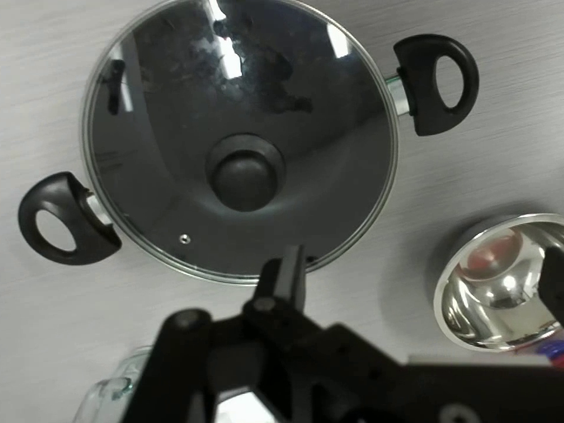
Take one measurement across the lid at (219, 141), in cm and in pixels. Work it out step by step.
Actual size ≈ 24.3 cm
Endpoints: (84, 141), (396, 141)
Size in pixels = 396 − 84 = 312 px
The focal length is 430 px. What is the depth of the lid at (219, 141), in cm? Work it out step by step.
Distance from the camera = focal length × actual size ÷ size in pixels = 430 × 24.3 ÷ 312 = 33.5 cm
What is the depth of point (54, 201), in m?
0.359
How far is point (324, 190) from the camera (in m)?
0.368
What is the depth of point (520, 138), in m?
0.440
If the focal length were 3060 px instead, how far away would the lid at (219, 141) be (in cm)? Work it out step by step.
Distance from the camera = focal length × actual size ÷ size in pixels = 3060 × 24.3 ÷ 312 = 238.3 cm
